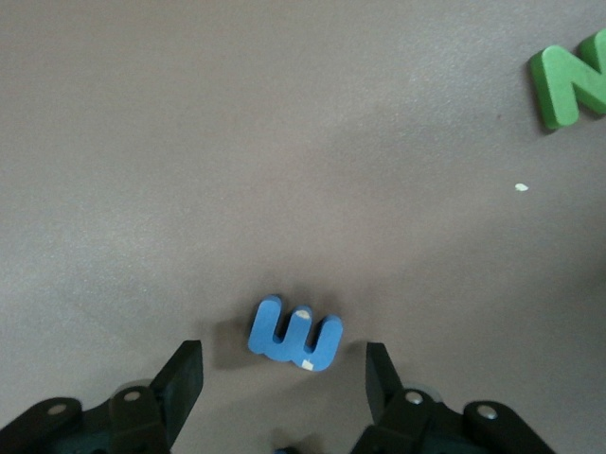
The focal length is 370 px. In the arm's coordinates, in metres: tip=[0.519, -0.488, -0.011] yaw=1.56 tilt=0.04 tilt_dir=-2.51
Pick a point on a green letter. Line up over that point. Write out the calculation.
Green letter: pixel (566, 79)
Spot straight below the gripper: (282, 369)
Gap right in the image ~ 0.116 m
Gap up in the image ~ 0.120 m
Image right, in the arm's axes = (cos(yaw), sin(yaw)) = (cos(1.56), sin(1.56)) = (0.011, 1.000)
Image up, in the arm's axes = (-sin(yaw), cos(yaw)) = (-1.000, 0.011)
Move = gap right * image right + gap up * image up = 0.116 * (0.011, 1.000) + 0.120 * (-1.000, 0.011) = (-0.119, 0.117) m
New position = tip + move = (0.519, -0.488) + (-0.119, 0.117) = (0.400, -0.371) m
Length of the move = sqrt((-0.119)**2 + 0.117**2) = 0.167 m
Lined up to begin with (within 0.02 m)? 0.167 >= 0.02, so no
